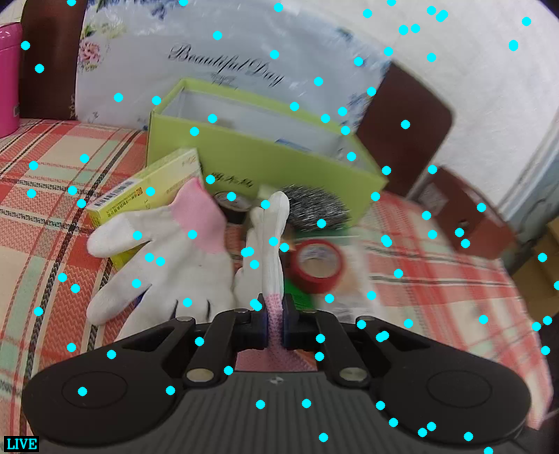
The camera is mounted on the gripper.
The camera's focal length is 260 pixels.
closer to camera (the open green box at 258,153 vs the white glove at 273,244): the white glove
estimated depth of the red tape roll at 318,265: 21.8 centimetres
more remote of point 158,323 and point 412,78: point 412,78
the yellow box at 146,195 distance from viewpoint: 18.3 centimetres
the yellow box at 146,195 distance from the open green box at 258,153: 11.9 centimetres
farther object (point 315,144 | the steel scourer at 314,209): point 315,144
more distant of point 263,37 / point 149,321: point 263,37
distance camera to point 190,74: 30.6 centimetres
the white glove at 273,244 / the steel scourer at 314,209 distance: 12.1 centimetres
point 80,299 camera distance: 15.5 centimetres
